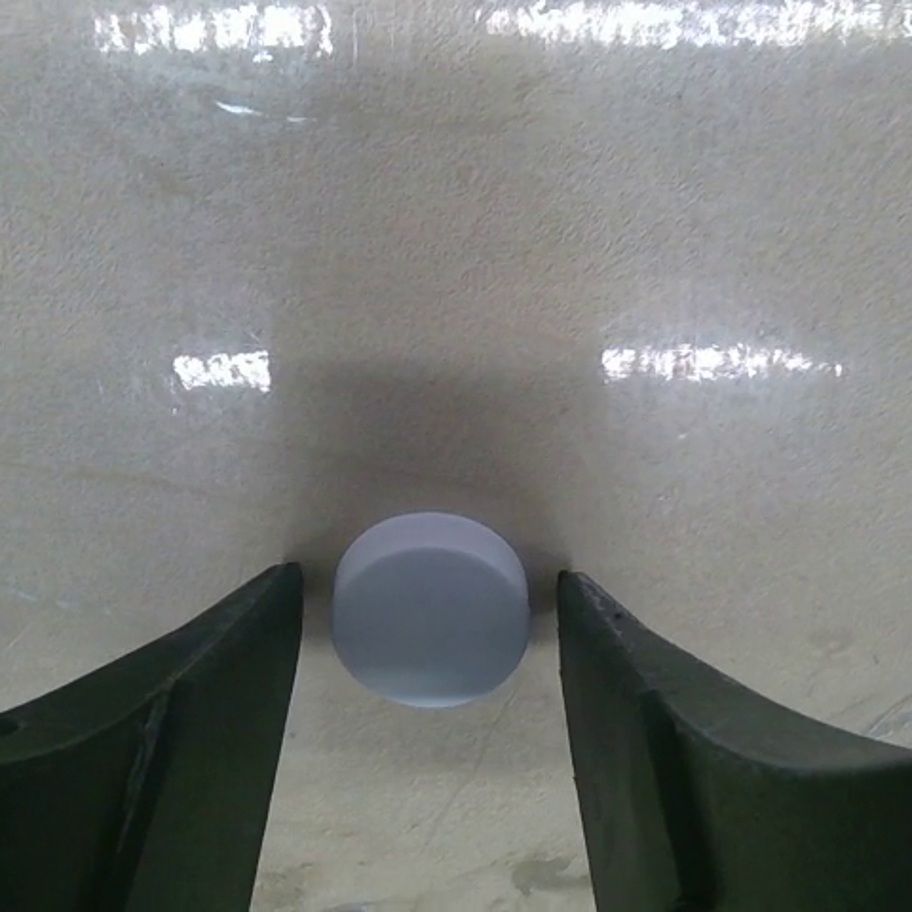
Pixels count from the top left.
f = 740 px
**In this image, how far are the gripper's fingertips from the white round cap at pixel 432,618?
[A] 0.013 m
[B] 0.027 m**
[A] 0.013 m

